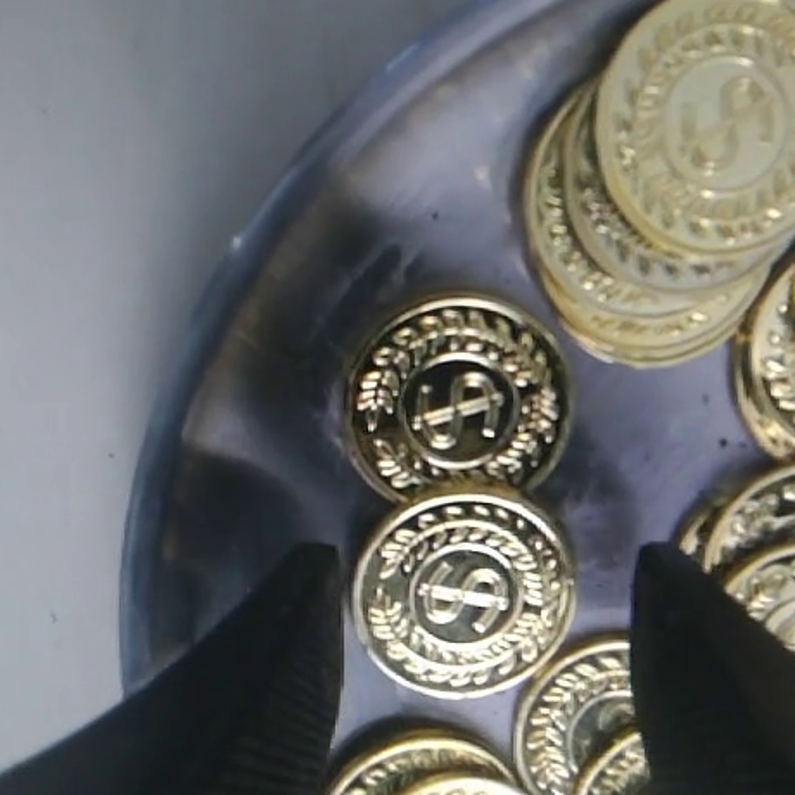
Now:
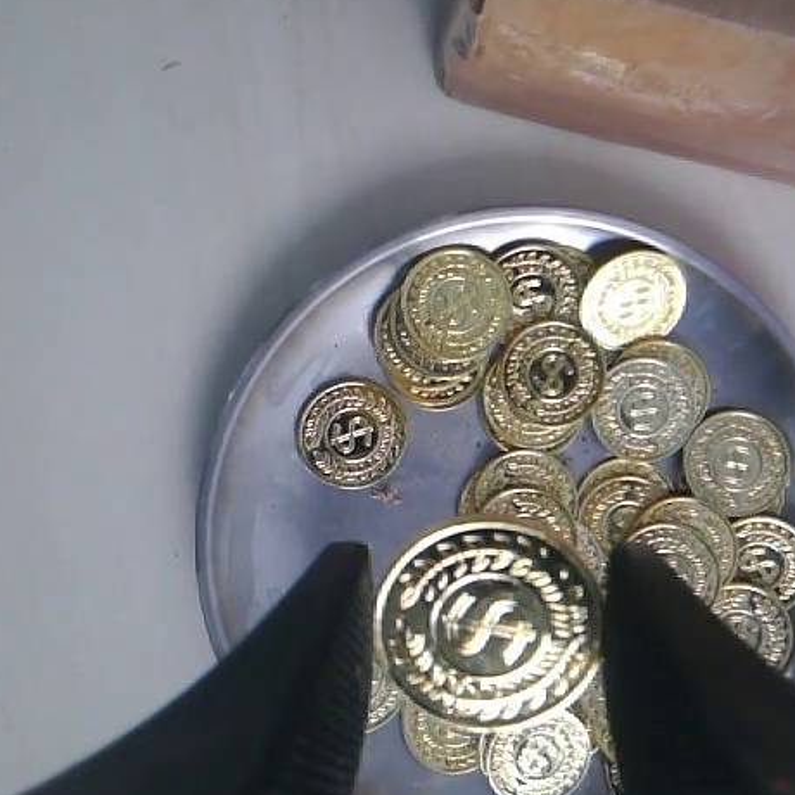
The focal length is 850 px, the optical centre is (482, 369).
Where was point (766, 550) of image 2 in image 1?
out of view
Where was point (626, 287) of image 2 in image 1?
out of view
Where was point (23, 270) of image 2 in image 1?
out of view
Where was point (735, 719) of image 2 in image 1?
on the gripper
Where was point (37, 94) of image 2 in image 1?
out of view
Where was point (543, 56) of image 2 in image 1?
out of view
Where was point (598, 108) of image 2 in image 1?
out of view
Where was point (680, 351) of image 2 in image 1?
out of view
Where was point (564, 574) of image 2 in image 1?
moved
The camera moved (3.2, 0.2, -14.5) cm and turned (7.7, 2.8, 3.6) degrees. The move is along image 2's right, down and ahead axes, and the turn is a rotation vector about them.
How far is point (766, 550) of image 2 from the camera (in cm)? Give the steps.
Match in image 1: out of view, so can't triangulate
Depth by eye ~ 27.1 cm
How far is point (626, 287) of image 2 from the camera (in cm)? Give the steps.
Match in image 1: out of view, so can't triangulate
Depth by eye ~ 26.2 cm
